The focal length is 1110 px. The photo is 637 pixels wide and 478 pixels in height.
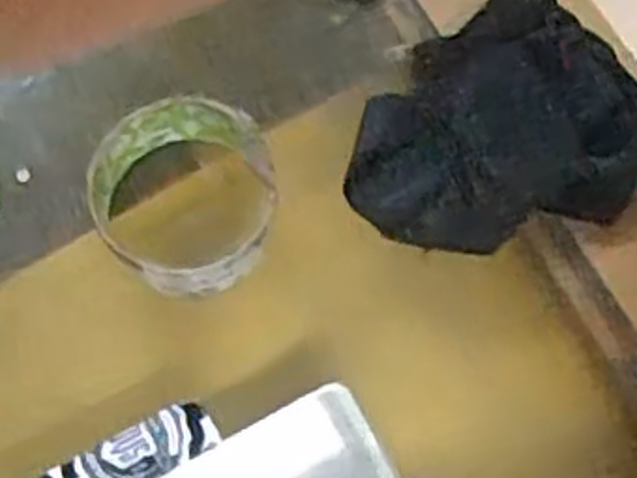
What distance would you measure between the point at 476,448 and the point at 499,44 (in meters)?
0.194

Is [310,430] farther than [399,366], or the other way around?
[399,366]

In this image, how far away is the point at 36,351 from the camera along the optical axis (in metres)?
0.547

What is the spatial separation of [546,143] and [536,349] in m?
0.107

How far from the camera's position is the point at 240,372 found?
1.814 feet

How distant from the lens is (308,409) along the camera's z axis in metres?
0.492

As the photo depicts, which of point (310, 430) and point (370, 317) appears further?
point (370, 317)

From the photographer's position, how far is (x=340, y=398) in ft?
1.615

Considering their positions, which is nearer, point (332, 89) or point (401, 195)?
point (401, 195)

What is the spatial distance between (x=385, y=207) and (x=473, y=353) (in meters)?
0.094

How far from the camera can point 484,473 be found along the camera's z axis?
0.540m

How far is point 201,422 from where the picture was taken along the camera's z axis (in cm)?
49.3

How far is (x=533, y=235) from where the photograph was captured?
51.5 centimetres

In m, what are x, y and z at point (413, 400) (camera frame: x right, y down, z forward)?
(0.047, 0.079, 0.552)

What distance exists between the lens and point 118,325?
0.550 m

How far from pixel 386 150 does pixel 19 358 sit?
209mm

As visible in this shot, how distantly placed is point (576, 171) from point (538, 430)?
12.8 cm

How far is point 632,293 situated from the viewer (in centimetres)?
52.1

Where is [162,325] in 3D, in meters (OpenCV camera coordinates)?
(-0.078, 0.043, 0.550)

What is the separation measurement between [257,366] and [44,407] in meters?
0.107

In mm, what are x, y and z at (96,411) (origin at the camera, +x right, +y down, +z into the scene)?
(-109, 85, 544)
